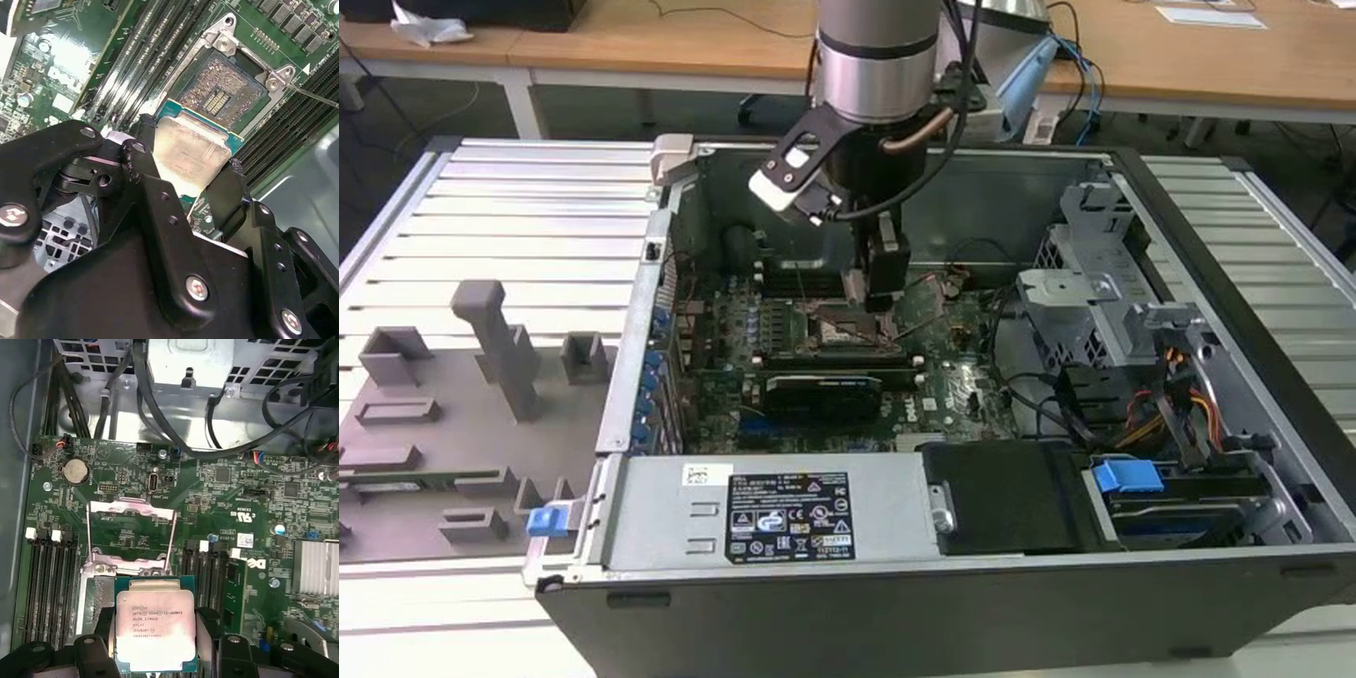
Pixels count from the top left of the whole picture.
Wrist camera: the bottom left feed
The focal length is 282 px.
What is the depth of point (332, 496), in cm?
23.2
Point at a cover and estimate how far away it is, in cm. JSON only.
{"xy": [127, 506], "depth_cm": 23.3}
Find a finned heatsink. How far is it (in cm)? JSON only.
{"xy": [320, 565], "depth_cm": 21.8}
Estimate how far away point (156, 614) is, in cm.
15.3
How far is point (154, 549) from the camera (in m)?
0.23
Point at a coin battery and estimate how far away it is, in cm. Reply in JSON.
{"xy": [75, 469], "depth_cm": 23.1}
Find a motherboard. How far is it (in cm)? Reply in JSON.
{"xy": [246, 480], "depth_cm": 23.4}
